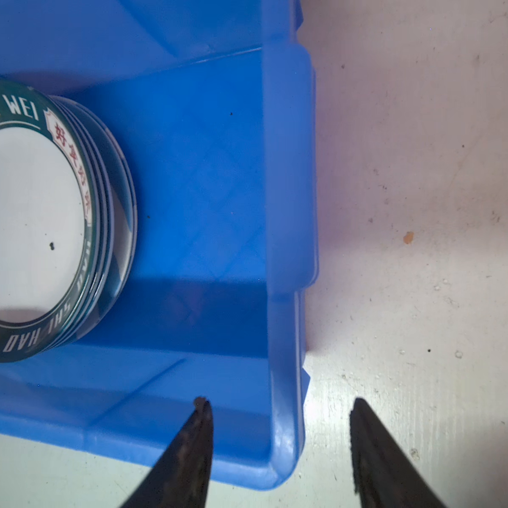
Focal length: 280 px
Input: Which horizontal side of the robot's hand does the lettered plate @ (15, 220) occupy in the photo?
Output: Left
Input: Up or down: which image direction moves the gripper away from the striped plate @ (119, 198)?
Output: Down
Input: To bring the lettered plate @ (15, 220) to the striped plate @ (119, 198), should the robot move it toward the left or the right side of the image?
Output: Right
